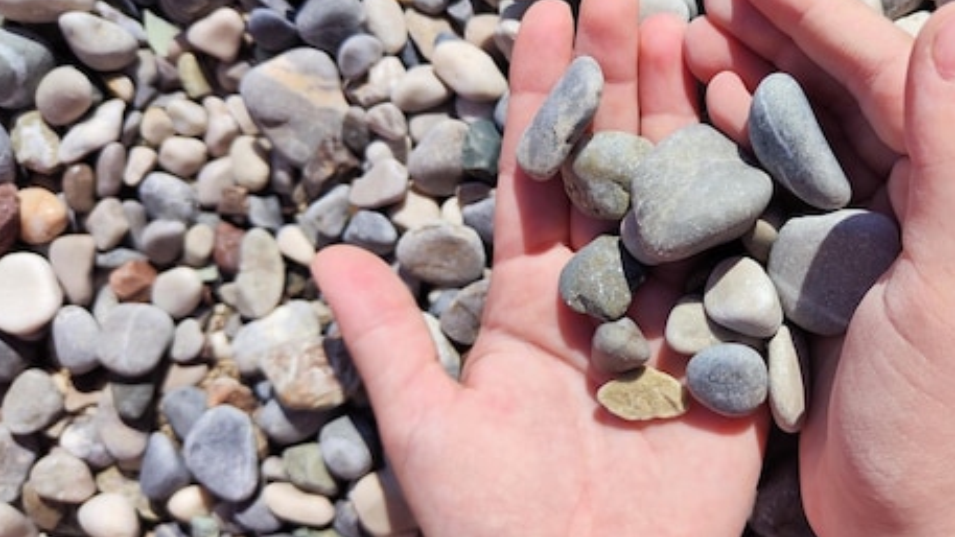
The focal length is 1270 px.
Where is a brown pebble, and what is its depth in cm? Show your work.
Location: (644, 395)
Endpoints: (598, 395), (686, 398)
Size in the image = sqrt((686 - 598)**2 + (398 - 395)**2) = 88 px
True size ~ 1.9 cm
Depth = focal length * true size / size in the image = 1270 * 1.9 / 88 = 27.4 cm
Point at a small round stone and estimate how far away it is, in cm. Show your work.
Location: (728, 379)
Endpoints: (686, 370), (767, 385)
Size in the image = sqrt((767 - 686)**2 + (385 - 370)**2) = 82 px
True size ~ 1.7 cm
Depth = focal length * true size / size in the image = 1270 * 1.7 / 82 = 26.3 cm
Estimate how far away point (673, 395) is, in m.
0.278
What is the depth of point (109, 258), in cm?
33.5
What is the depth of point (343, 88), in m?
0.335
